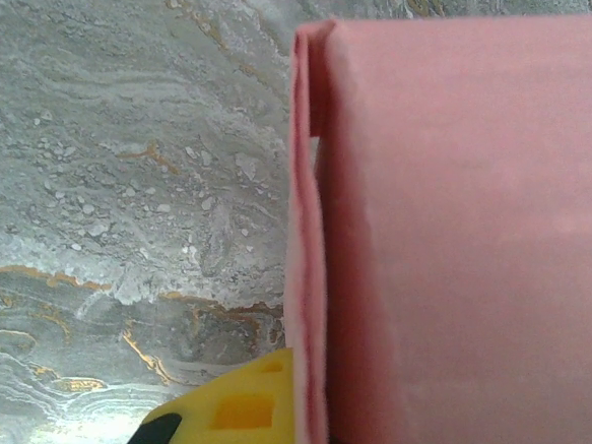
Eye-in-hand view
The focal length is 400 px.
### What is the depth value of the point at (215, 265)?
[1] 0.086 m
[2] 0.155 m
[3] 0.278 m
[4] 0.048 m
2

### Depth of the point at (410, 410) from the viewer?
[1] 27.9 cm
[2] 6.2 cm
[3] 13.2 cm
2

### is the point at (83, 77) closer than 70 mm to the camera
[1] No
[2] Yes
1

